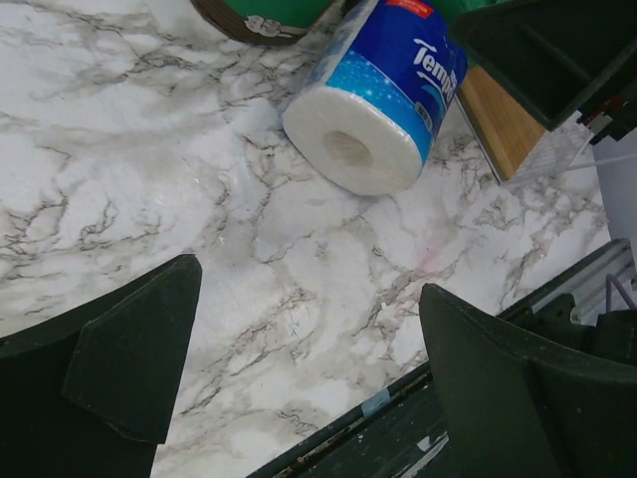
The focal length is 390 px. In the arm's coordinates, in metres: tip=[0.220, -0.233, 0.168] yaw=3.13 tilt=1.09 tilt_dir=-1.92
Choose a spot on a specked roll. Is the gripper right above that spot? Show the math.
Specked roll: at (363, 119)
Going straight down, the gripper lands at: (197, 291)
Offset right in the picture ~ 0.077 m
Offset up in the picture ~ 0.110 m
Picture right, in the arm's axes = (cos(yaw), sin(yaw)) = (cos(3.13), sin(3.13)) = (-1.000, 0.012)
Picture up, in the arm's axes = (-sin(yaw), cos(yaw)) = (-0.012, -1.000)
Move = offset right * picture right + offset up * picture up = 0.077 * (-1.000, 0.012) + 0.110 * (-0.012, -1.000) = (-0.078, -0.109) m
Target = tip + move = (0.220, -0.233) + (-0.078, -0.109) = (0.142, -0.342) m
Distance to move = sqrt((-0.078)**2 + (-0.109)**2) = 0.134 m
Lined up (within 0.02 m)? 0.134 >= 0.02, so no
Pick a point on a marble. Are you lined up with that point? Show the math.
Marble: at (146, 153)
Going straight down, the gripper lands at: (197, 291)
Offset right in the picture ~ -0.039 m
Offset up in the picture ~ 0.093 m
Picture right, in the arm's axes = (cos(yaw), sin(yaw)) = (cos(3.13), sin(3.13)) = (-1.000, 0.012)
Picture up, in the arm's axes = (-sin(yaw), cos(yaw)) = (-0.012, -1.000)
Move = offset right * picture right + offset up * picture up = -0.039 * (-1.000, 0.012) + 0.093 * (-0.012, -1.000) = (0.038, -0.093) m
Target = tip + move = (0.220, -0.233) + (0.038, -0.093) = (0.258, -0.326) m
Distance to move = sqrt(0.038**2 + (-0.093)**2) = 0.100 m
Lined up (within 0.02 m)? 0.100 >= 0.02, so no
